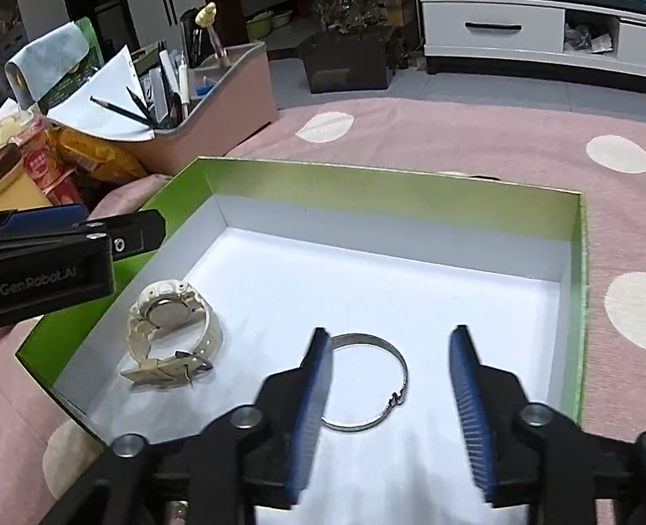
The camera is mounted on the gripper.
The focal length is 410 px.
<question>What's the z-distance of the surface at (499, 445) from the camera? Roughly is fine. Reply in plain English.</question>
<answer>Close to 7 cm.</answer>
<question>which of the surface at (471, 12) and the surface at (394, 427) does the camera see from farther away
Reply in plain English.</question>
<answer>Looks like the surface at (471, 12).</answer>
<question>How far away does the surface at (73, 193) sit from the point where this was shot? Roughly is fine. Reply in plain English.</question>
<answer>Its depth is about 42 cm.</answer>
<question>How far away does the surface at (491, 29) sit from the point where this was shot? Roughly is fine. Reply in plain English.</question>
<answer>The depth is 137 cm.</answer>
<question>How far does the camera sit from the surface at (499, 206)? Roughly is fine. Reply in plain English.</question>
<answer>That's 21 cm.</answer>
